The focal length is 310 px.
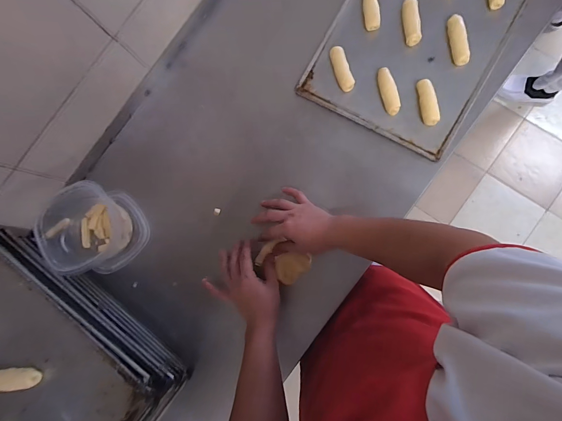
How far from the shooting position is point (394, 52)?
62.4 cm

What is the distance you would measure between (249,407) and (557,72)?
1514 mm

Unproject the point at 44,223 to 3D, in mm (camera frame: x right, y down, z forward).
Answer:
(-488, 29, 694)

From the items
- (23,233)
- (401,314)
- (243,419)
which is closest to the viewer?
(243,419)

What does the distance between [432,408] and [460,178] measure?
1404 mm

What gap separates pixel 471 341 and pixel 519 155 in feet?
5.01

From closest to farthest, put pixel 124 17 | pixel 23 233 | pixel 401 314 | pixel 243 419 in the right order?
pixel 243 419 < pixel 401 314 < pixel 124 17 < pixel 23 233

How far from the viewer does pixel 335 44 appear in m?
0.65

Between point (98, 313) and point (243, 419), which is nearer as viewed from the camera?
point (243, 419)

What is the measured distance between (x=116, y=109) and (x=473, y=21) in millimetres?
771

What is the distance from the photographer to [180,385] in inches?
24.13

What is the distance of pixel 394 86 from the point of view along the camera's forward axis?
60.5 centimetres

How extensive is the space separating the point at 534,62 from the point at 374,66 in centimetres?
129.5

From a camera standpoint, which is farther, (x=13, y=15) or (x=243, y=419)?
(x=13, y=15)

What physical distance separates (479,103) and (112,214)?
771mm

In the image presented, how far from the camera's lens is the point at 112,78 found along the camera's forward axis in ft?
2.21

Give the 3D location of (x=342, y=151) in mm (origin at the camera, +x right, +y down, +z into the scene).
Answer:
(132, -121, 636)

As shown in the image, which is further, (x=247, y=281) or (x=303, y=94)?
(x=303, y=94)

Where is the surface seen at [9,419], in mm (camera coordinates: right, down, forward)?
(-451, 352, 550)

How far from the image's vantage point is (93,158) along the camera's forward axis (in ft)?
2.47

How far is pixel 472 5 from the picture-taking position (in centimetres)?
60.4

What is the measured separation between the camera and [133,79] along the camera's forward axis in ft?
2.32

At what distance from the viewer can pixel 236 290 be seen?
1.926 ft
